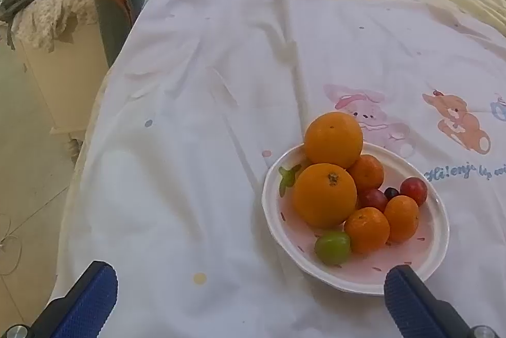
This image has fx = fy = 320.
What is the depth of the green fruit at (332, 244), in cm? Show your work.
Physical size ≈ 3.0 cm
Opposite edges: (332, 231), (332, 265)
Size in pixels = 265 - 231 = 34 px
Depth = focal length · physical size / size in pixels = 320 · 3.0 / 34 = 28.2 cm
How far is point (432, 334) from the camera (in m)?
0.067
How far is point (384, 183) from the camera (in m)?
0.344
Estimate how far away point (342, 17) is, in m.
0.623
